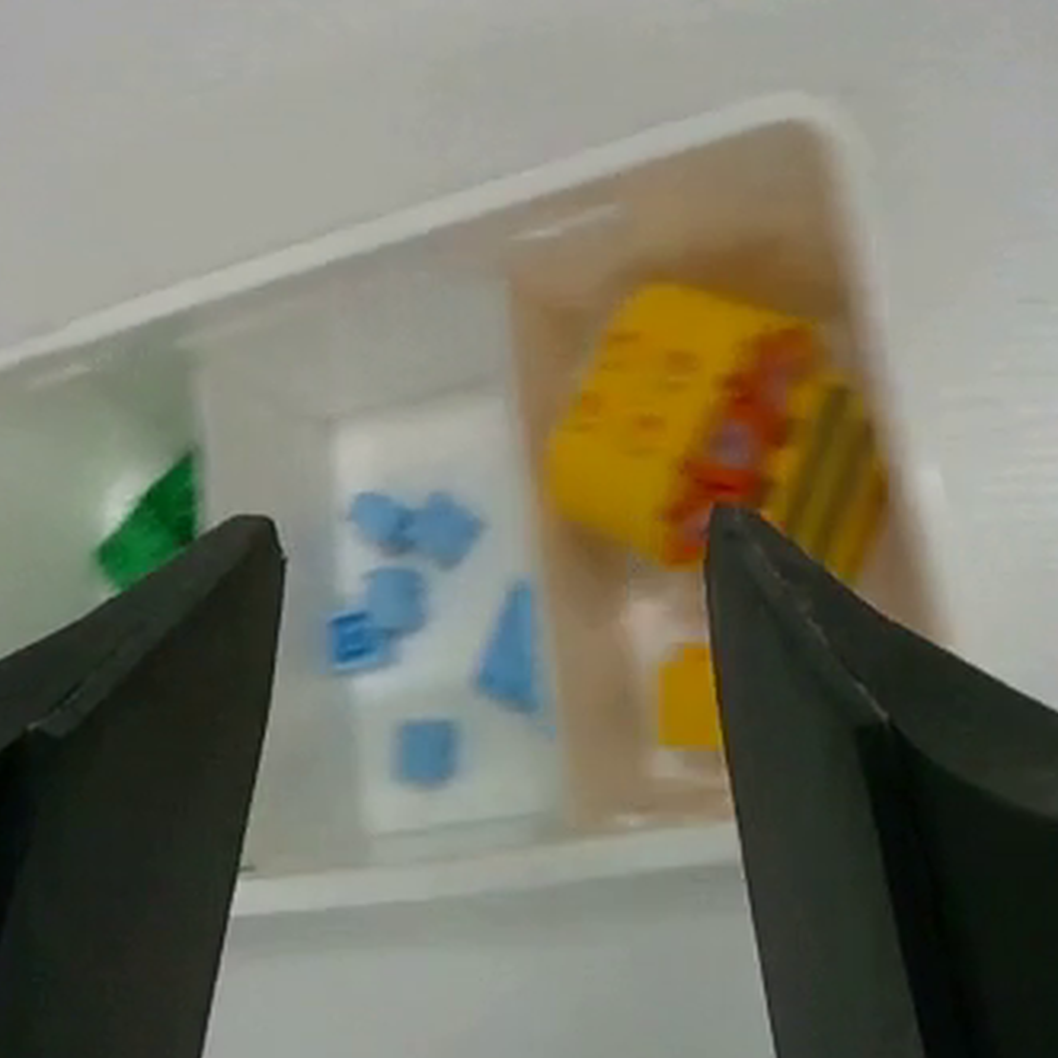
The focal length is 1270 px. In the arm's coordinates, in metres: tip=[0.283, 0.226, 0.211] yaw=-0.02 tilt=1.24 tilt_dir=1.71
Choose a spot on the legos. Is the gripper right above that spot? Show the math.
Legos: at (692, 433)
Where the gripper would land: (829, 676)
Error right in the image ≈ -0.010 m
Error up in the image ≈ 0.045 m
Image right, in the arm's axes = (cos(yaw), sin(yaw)) = (cos(-0.02), sin(-0.02)) = (1.000, -0.020)
Image up, in the arm's axes = (-sin(yaw), cos(yaw)) = (0.020, 1.000)
Move = error right × image right + error up × image up = -0.010 × (1.000, -0.020) + 0.045 × (0.020, 1.000) = (-0.009, 0.045) m
New position = tip + move = (0.283, 0.226) + (-0.009, 0.045) = (0.274, 0.271) m
Distance to move = √((-0.009)² + 0.045²) = 0.046 m
Lined up (within 0.02 m)? 0.046 ≥ 0.02, so no
